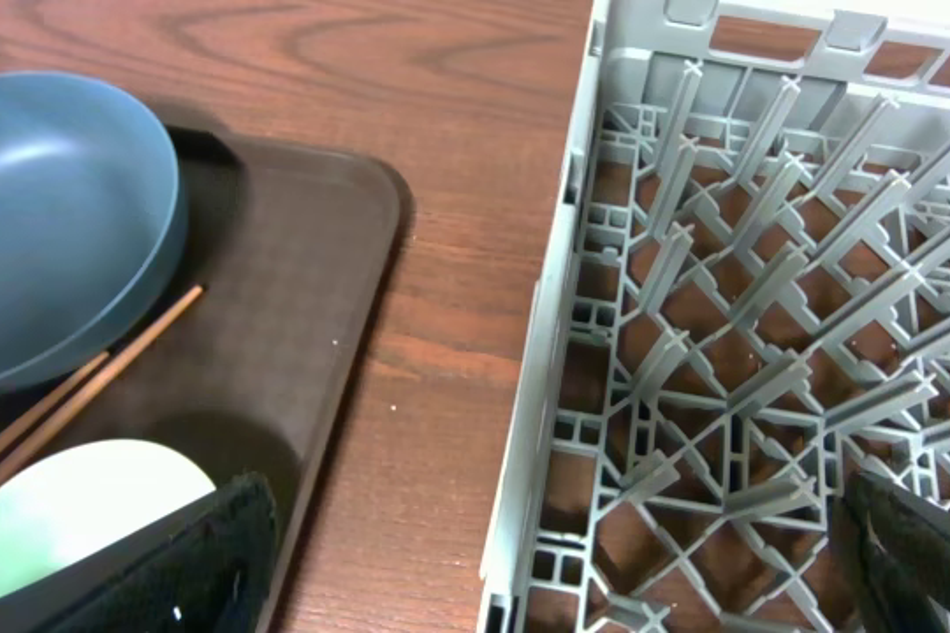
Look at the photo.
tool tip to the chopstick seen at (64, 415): 324mm
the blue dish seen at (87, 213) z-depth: 351mm
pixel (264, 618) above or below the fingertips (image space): below
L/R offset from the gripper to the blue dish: left 286mm
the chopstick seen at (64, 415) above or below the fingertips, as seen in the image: above
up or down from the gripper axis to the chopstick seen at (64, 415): down
